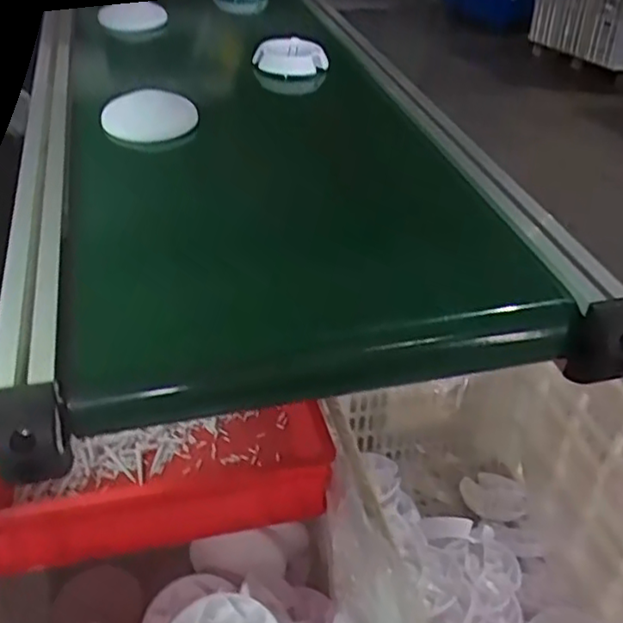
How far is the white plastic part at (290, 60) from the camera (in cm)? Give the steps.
Edge pixels: (252, 62), (327, 57)
Real size ≈ 10.7 cm
Size in pixels = √((327 − 252)² + (62 − 57)²) = 75 px
Focal length ≈ 650 px
Depth = focal length × real size ÷ size in pixels = 650 × 10.7 ÷ 75 = 92.7 cm
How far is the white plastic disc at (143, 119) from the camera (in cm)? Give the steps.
Edge pixels: (100, 116), (198, 116)
Real size ≈ 11.5 cm
Size in pixels = 198 − 100 = 98 px
Depth = focal length × real size ÷ size in pixels = 650 × 11.5 ÷ 98 = 76.3 cm
